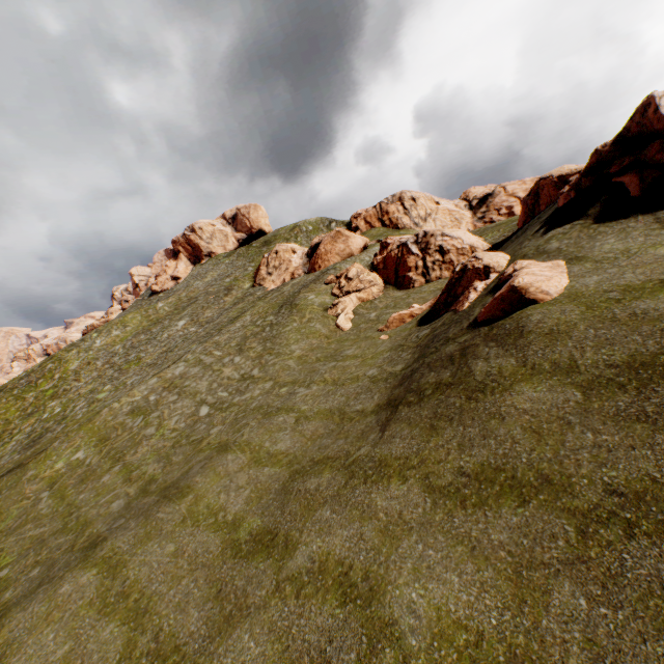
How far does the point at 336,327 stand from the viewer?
29578mm

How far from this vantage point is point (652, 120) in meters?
15.4

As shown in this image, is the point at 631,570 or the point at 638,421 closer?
the point at 631,570

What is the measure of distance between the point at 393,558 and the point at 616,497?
15.3 feet

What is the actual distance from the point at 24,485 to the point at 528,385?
3032 cm

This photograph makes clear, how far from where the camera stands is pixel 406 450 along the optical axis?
10195mm

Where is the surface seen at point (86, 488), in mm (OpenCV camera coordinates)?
(-14643, 9318, 19812)

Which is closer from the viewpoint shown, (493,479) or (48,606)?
(493,479)

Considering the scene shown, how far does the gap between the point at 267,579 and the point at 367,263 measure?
126 ft

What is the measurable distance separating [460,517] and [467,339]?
7.05m

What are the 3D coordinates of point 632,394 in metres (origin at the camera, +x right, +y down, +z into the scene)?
(6.96, 1.45, 7.69)

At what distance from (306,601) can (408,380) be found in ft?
28.0

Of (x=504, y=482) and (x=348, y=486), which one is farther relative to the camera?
(x=348, y=486)

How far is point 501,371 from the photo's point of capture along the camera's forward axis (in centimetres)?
1046

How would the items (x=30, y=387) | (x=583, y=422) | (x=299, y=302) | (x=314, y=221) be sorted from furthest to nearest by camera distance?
(x=314, y=221)
(x=30, y=387)
(x=299, y=302)
(x=583, y=422)

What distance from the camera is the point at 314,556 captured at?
854 cm

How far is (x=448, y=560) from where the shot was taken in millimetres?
7004

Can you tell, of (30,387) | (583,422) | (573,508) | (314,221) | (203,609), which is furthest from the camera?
(314,221)

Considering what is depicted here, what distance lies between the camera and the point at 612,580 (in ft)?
17.9

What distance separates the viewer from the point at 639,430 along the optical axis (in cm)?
705

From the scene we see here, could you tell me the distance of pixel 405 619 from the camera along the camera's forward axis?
251 inches

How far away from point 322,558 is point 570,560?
17.7 ft

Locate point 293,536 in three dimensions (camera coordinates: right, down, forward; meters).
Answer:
(-1.11, 5.87, 9.51)
